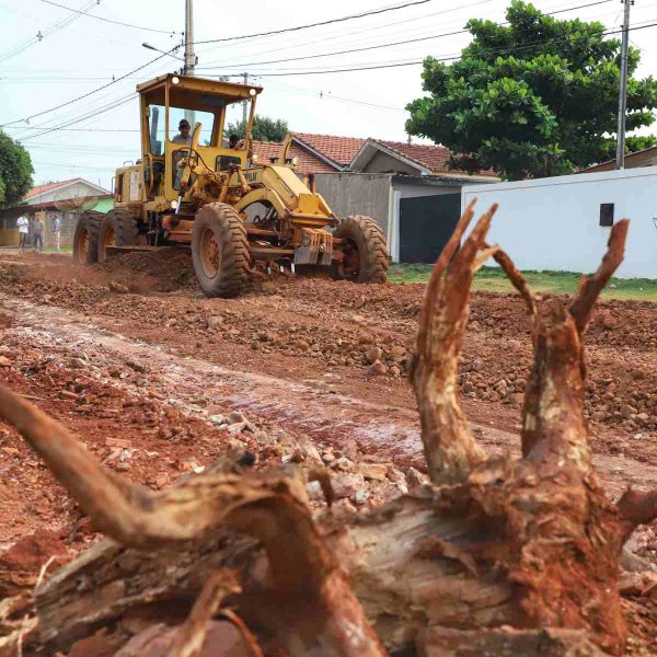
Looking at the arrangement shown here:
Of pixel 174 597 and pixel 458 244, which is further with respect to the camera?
pixel 458 244

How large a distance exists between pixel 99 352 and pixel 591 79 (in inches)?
741

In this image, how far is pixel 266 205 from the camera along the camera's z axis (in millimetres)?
13688

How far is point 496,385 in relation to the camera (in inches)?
273

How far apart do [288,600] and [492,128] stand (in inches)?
913

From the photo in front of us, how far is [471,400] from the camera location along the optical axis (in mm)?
6789

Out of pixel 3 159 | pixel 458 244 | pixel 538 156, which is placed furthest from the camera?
pixel 3 159

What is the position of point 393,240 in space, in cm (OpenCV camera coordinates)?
(183, -248, 2378)

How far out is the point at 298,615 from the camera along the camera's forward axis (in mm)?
1646

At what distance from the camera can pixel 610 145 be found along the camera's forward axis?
24.6m

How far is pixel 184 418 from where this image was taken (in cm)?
565

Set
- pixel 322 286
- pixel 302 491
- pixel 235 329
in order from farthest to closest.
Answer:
1. pixel 322 286
2. pixel 235 329
3. pixel 302 491

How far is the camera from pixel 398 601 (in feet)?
5.95

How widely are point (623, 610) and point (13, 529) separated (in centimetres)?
245

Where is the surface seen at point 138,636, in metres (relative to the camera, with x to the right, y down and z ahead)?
(-0.39, 0.63, 1.72)

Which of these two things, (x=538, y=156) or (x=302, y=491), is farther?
(x=538, y=156)

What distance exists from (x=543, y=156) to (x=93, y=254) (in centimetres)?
1297

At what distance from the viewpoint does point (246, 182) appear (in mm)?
13625

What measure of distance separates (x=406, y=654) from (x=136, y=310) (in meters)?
9.92

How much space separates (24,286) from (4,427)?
9.97m

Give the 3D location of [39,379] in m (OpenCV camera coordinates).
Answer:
(-2.25, 0.40, 6.61)

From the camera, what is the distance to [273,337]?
8984 millimetres

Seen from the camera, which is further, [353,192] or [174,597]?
[353,192]
